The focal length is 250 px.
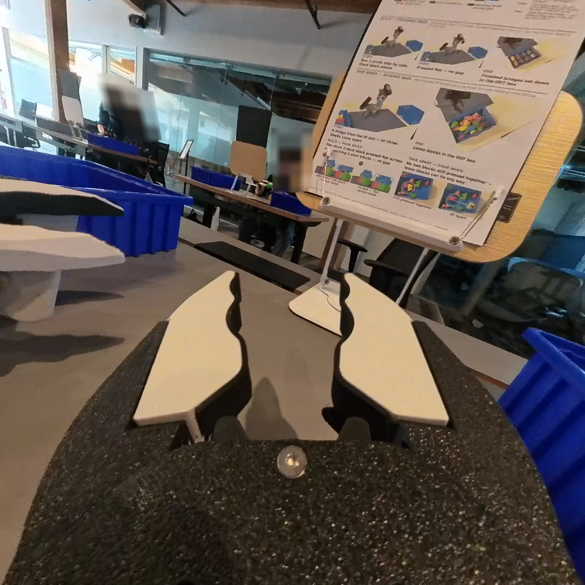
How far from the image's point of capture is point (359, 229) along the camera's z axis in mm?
3633

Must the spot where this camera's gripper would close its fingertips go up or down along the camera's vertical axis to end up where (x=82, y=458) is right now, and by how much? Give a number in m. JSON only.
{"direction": "down", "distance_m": 0.045}

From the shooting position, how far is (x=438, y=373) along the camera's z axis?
0.07m

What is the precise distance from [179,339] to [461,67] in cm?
51.1

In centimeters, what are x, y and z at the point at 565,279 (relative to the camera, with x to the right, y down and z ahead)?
(301.1, -13.9, 270.5)

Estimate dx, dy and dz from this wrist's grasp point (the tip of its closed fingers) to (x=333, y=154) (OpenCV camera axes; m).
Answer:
(0.068, -0.216, 0.259)

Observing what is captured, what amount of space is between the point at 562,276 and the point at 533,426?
374.6 centimetres

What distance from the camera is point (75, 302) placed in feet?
0.85

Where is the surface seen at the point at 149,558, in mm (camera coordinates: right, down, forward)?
(-22, 40, 37)

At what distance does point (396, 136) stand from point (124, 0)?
6.41 meters

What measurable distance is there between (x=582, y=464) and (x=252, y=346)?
0.918ft

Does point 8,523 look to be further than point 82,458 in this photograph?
Yes

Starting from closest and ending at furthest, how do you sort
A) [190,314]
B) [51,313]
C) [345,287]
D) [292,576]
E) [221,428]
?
[292,576], [221,428], [190,314], [345,287], [51,313]

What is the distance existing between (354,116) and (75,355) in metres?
0.47

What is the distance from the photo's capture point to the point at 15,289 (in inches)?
5.54

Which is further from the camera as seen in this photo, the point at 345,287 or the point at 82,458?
the point at 345,287

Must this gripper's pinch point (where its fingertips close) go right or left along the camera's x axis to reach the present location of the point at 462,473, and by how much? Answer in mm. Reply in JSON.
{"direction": "right", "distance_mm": 35}

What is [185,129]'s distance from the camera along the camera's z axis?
4568 mm

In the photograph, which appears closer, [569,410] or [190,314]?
[190,314]

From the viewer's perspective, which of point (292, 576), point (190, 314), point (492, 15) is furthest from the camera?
point (492, 15)

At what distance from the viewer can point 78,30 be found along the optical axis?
4837mm

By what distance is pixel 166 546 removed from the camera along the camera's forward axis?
0.04 metres

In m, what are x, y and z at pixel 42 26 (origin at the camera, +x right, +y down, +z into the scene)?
(-3.987, -4.250, 3.919)

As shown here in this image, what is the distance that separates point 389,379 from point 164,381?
0.206 feet

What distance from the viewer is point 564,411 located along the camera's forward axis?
207 millimetres

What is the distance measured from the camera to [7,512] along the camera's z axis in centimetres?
11.5

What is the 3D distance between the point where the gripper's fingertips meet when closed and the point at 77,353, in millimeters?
197
